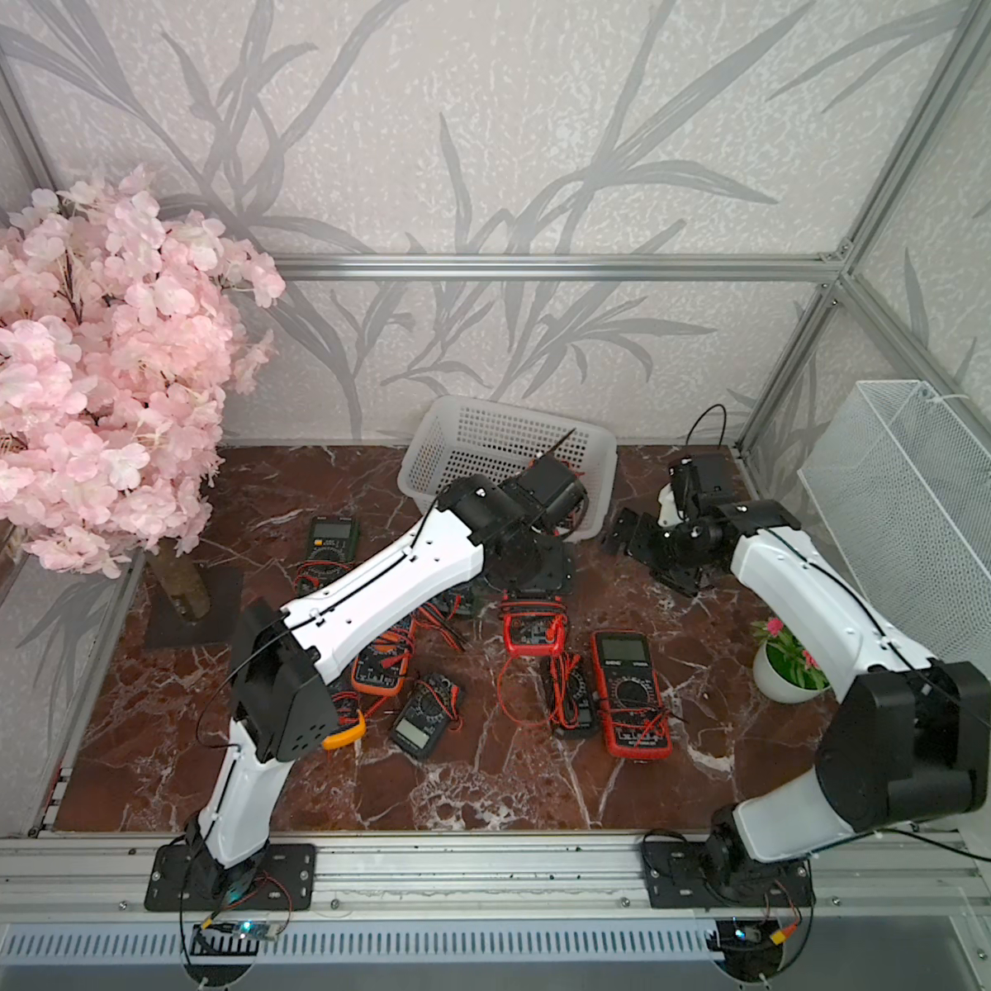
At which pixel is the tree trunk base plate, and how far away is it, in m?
(221, 621), 0.977 m
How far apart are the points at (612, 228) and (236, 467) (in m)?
0.799
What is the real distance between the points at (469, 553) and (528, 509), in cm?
10.4
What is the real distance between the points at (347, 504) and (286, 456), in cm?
18.9
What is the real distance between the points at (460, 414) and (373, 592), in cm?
71.3
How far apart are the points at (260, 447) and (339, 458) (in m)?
0.165
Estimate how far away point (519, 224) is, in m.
0.935
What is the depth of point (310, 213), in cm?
91.9
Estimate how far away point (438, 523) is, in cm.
55.3
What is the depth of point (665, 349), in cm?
111.5
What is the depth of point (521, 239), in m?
0.952
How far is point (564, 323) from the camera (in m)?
1.070
